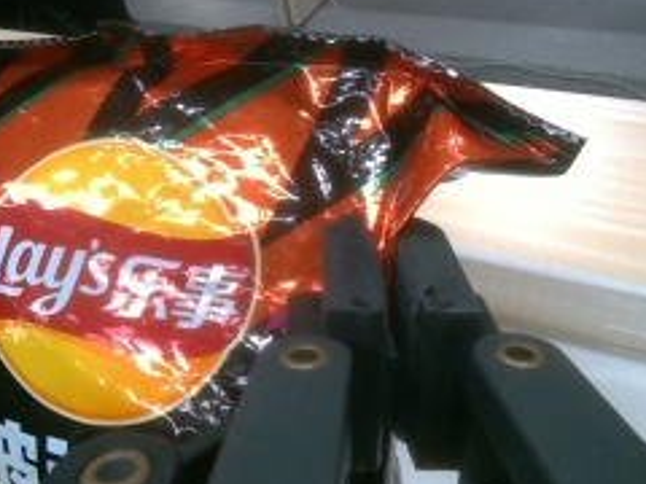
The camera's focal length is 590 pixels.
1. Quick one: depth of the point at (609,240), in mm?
304
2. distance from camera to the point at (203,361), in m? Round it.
0.10
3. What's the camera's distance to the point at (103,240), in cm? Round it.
11
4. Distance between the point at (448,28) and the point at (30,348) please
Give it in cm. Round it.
168
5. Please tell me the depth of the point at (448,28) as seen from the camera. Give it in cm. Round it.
162
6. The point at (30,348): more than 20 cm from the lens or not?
no
